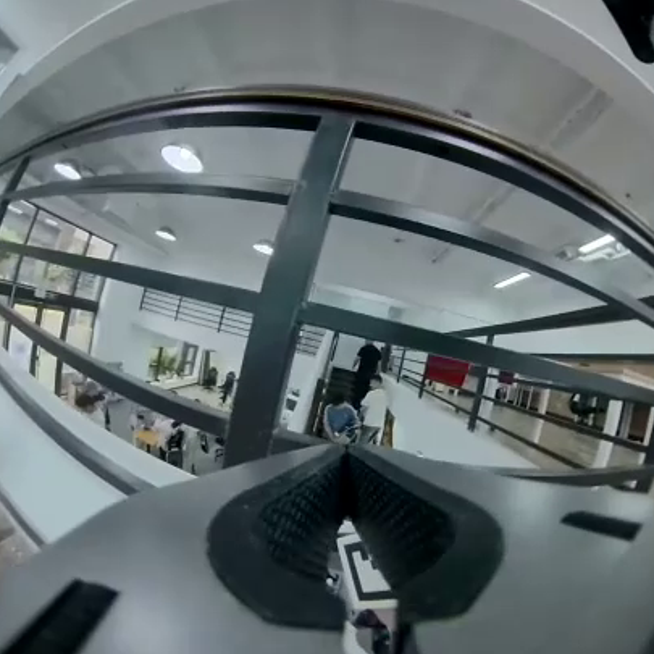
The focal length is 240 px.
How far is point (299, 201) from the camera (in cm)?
33.3
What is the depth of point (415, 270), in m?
6.49
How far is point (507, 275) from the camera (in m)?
5.76
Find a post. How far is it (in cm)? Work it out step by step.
Pixel: (304, 222)
Endpoints: (261, 284), (307, 296)
Apparent span = sqrt((307 - 261)**2 + (296 - 284)**2) = 48 px
Physical span ~ 6.6 cm
Distance = focal length * physical span / apparent span = 240 * 6.6 / 48 = 33.0 cm
